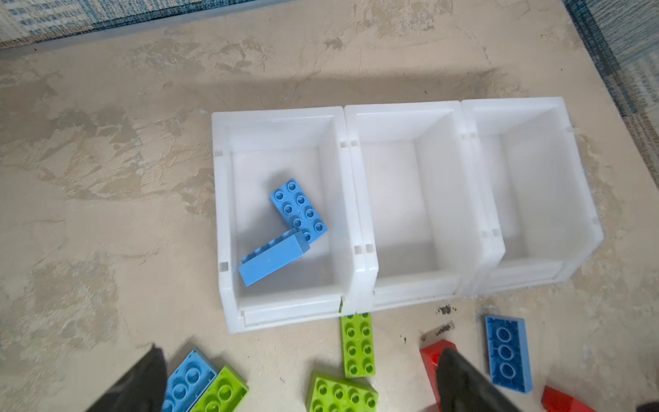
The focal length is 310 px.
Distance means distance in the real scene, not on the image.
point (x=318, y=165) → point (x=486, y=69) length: 272 mm.
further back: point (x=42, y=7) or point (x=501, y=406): Point (x=42, y=7).
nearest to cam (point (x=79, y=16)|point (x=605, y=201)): Point (x=79, y=16).
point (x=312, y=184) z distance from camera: 342 mm.
